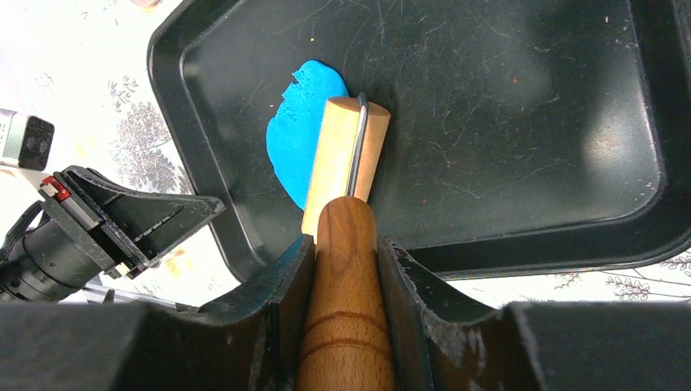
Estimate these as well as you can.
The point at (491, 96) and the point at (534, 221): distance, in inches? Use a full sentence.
The segment joining the point at (491, 96) and the point at (534, 221) has a length of 2.9 inches.
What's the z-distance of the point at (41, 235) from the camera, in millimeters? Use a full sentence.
In camera coordinates, the point at (41, 235) has a depth of 269 millimeters.
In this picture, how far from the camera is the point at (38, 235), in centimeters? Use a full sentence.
Looking through the camera, the point at (38, 235) is about 26.9 centimeters away.
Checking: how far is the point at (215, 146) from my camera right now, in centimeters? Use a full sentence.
The point at (215, 146) sits 33.1 centimeters from the camera.
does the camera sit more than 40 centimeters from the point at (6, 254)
No.
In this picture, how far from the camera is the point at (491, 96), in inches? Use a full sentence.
Along the camera's viewing axis, the point at (491, 96) is 7.6 inches out.
